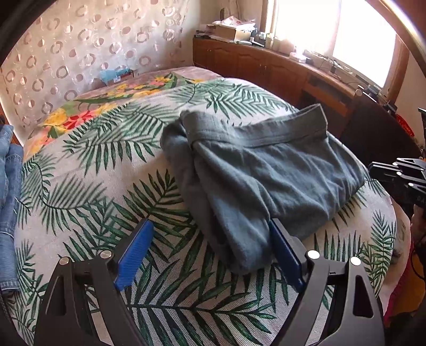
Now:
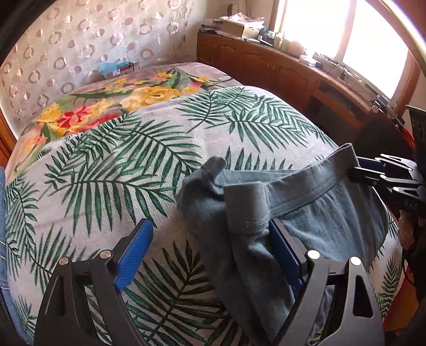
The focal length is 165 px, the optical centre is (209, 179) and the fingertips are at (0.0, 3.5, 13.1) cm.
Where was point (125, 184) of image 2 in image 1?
[127, 140]
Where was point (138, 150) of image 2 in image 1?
[137, 122]
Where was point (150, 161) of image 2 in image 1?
[145, 127]
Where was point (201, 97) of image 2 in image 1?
[187, 88]
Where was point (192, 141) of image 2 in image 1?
[177, 114]
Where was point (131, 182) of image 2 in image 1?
[131, 139]
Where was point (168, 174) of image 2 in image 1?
[158, 133]
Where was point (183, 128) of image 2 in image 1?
[171, 107]
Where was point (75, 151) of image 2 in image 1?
[88, 128]
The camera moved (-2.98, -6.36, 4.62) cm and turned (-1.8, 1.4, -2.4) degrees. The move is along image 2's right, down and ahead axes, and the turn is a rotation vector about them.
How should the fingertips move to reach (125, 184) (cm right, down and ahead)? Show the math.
In image 1: (127, 140)
Lens distortion: too large to triangulate
Depth ≈ 13.8 cm
Right of the camera ≈ -7.7 cm
Down from the camera ≈ 0.5 cm
Offset = (right, down, depth) − fingertips = (-7.7, 0.5, 13.8) − (0.0, 3.5, 13.1) = (-7.7, -3.0, 0.7) cm
Between the fingers? no
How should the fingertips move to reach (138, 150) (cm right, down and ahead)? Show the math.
In image 1: (137, 122)
Lens distortion: too large to triangulate
Depth ≈ 16.4 cm
Right of the camera ≈ -7.6 cm
Down from the camera ≈ -3.1 cm
Offset = (right, down, depth) − fingertips = (-7.6, -3.1, 16.4) − (0.0, 3.5, 13.1) = (-7.6, -6.6, 3.3) cm
Between the fingers? no
